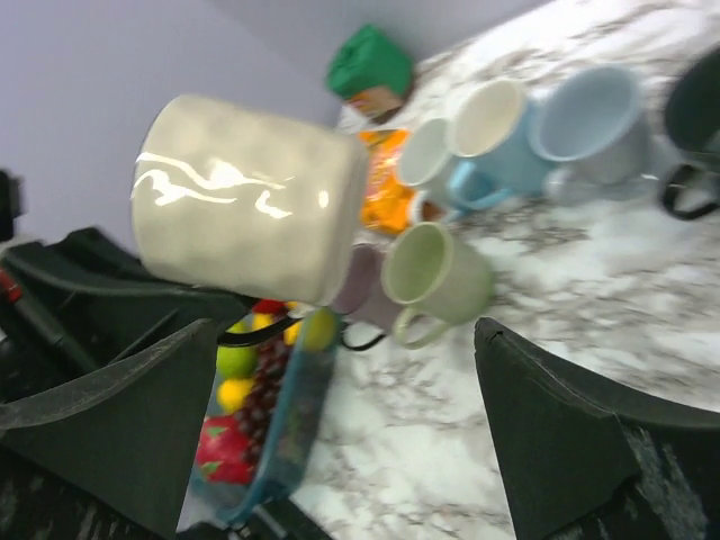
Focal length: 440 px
What is the depth value of the blue-grey ceramic mug located at 591,128? Give it in inches. Digits only.
14.6
Along the viewing direction, how far away is the dark handle located at 683,177? Give it in inches. Digits only.
11.4
Is the blue-grey ceramic mug located at 591,128 left or right of the gripper, and by how much? Give it in inches.
right 7.9
Sideways, where's the dark handle located at 683,177 compared to the fingertips? Give it in inches.
right 8.7
